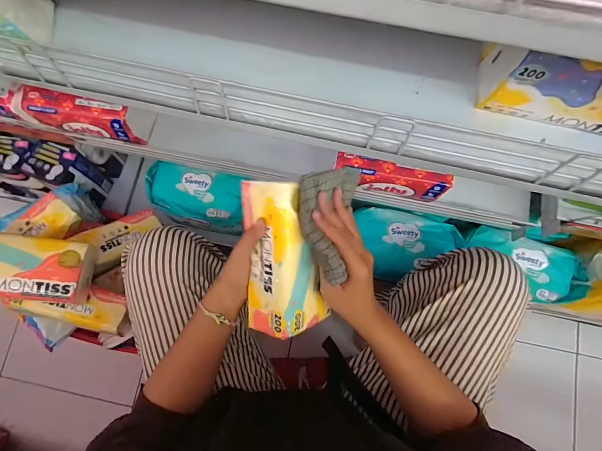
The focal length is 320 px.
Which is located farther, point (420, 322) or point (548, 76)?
point (420, 322)

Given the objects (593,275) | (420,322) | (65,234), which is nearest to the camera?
(420,322)

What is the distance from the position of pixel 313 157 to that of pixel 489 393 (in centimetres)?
47.6

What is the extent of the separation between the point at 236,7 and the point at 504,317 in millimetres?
594

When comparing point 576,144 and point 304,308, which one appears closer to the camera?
point 304,308

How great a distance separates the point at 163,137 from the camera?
639 millimetres

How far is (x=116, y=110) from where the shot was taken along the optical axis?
0.54 meters

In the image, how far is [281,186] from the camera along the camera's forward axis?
35.4 cm

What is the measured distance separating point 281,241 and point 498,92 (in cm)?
30.7

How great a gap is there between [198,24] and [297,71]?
16.8 cm

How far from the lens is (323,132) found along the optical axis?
0.43 meters

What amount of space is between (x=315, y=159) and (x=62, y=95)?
17.90 inches

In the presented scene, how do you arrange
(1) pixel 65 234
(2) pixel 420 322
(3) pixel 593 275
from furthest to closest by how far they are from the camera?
(3) pixel 593 275
(1) pixel 65 234
(2) pixel 420 322

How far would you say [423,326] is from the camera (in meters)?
0.48

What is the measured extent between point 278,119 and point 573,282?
68.1cm

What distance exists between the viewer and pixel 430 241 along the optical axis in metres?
0.65

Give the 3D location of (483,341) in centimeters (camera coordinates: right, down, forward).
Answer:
(25.1, 16.2, 44.8)

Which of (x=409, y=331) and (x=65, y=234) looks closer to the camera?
(x=409, y=331)

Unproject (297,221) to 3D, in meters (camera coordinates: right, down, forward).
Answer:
(-0.005, -0.003, 0.357)

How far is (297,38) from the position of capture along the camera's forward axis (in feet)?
1.71

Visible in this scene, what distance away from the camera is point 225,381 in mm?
460

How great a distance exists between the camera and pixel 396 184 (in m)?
0.55

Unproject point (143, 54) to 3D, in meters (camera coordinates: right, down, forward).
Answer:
(-0.247, -0.265, 0.495)
